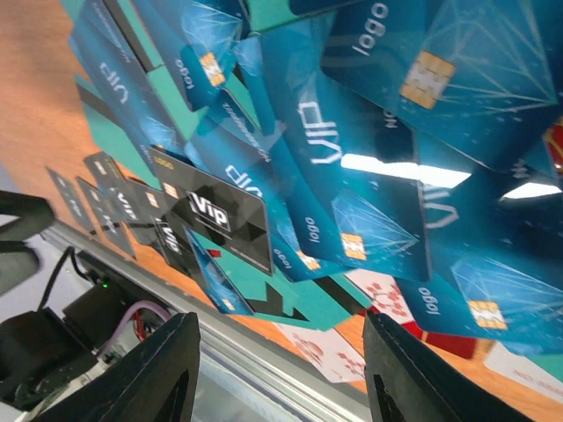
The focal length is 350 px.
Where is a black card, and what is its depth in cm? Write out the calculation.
Location: (100, 164)
Opposite edges: (95, 154), (149, 244)
Span in pixels = √((149 − 95)² + (244 − 154)²) = 105 px
Physical span ≈ 8.4 cm
Depth = focal length × physical span / span in pixels = 350 × 8.4 / 105 = 28.0 cm
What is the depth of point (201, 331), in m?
0.334
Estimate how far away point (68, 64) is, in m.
0.201
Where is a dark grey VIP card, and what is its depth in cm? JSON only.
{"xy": [217, 210], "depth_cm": 18.0}
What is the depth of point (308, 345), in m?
0.217
